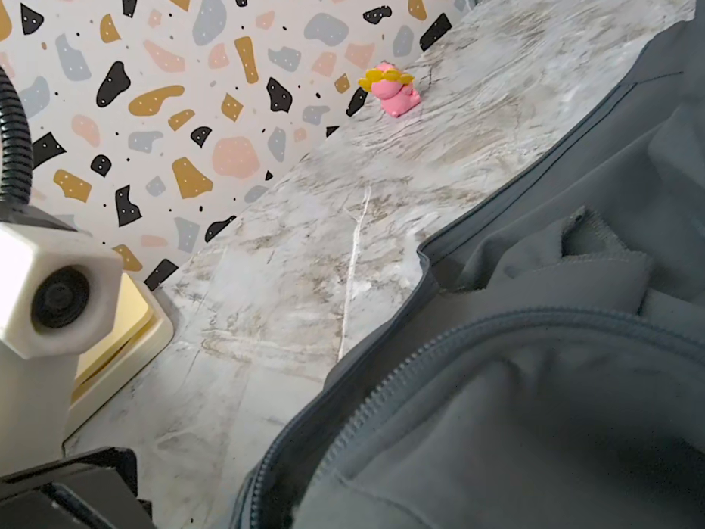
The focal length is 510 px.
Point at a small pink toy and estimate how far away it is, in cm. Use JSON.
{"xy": [386, 82], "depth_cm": 53.3}
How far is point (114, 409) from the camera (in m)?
0.465
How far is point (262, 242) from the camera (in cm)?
53.0
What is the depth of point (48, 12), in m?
0.524
